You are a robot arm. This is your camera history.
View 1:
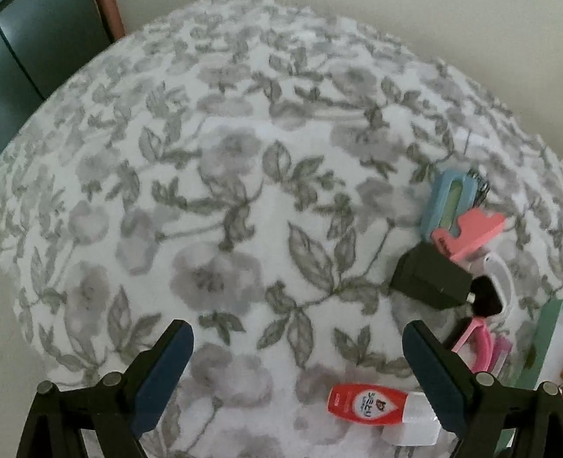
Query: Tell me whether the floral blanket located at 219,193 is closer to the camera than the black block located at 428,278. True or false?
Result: False.
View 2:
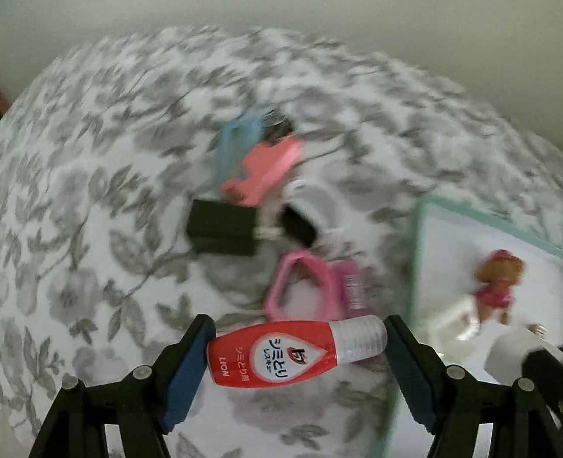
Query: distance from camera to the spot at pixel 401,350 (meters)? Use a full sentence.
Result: From the viewpoint of this photo, the spot at pixel 401,350 is 0.087 meters away.
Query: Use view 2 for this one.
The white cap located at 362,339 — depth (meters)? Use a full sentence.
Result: From where the picture was taken, the white cap located at 362,339 is about 0.100 meters away.
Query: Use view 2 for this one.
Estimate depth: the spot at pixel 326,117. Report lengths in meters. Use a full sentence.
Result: The z-distance from the camera to the spot at pixel 326,117 is 0.272 meters.
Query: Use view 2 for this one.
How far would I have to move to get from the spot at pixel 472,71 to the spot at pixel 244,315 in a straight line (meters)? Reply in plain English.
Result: Straight-line distance, the spot at pixel 472,71 to the spot at pixel 244,315: 0.527 meters.
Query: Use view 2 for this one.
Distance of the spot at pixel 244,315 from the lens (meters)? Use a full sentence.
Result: The distance between the lens and the spot at pixel 244,315 is 0.194 meters.
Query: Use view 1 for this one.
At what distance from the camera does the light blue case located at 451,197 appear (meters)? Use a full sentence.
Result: The light blue case located at 451,197 appears at a camera distance of 0.193 meters.
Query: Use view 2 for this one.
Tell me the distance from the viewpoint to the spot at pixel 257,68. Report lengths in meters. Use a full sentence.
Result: Relative to the camera, the spot at pixel 257,68 sits at a depth of 0.315 meters.
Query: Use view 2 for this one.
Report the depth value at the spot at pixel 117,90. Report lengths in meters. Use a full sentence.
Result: The range from the camera to the spot at pixel 117,90 is 0.306 meters.
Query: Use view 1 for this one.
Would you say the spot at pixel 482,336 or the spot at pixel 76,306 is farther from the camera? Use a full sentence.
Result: Of the pair the spot at pixel 482,336 and the spot at pixel 76,306, the one farther out is the spot at pixel 76,306.
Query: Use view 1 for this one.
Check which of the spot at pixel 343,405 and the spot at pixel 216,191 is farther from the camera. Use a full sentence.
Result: Between the spot at pixel 343,405 and the spot at pixel 216,191, the object deeper in the scene is the spot at pixel 216,191.
